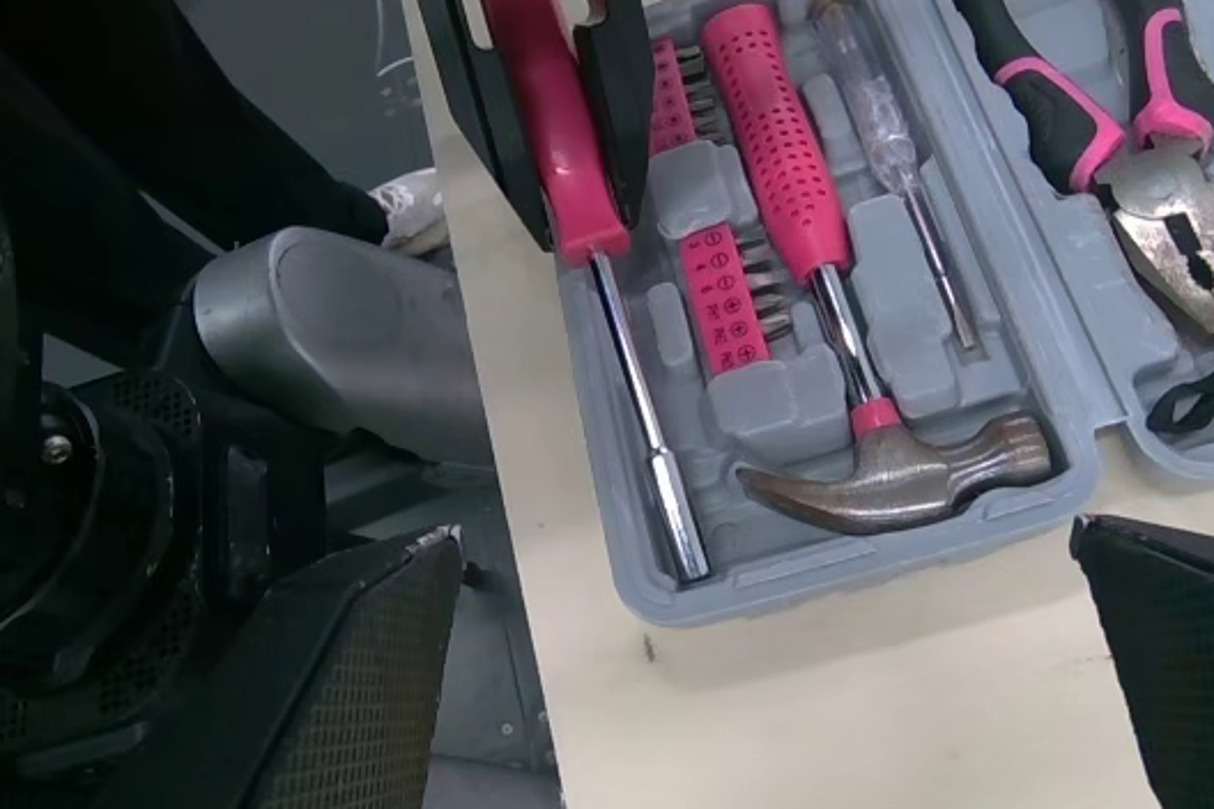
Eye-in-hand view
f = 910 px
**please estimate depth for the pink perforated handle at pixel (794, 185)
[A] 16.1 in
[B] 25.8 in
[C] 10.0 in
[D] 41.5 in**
C

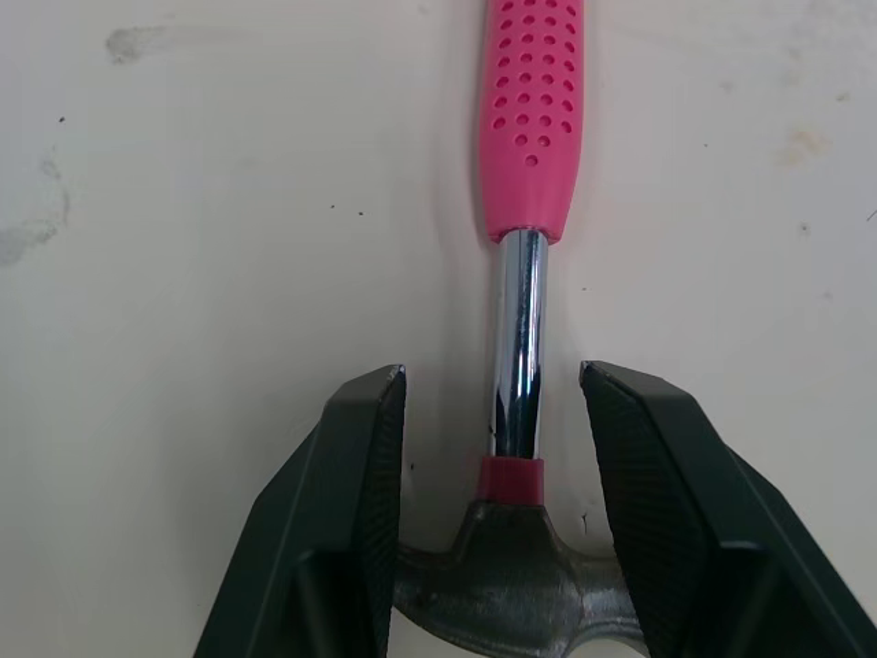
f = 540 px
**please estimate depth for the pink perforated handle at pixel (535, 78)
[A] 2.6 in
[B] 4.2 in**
B

